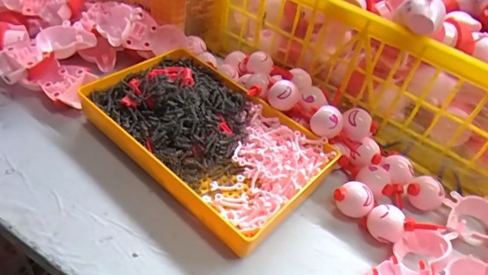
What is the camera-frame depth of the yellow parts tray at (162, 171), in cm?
38.3
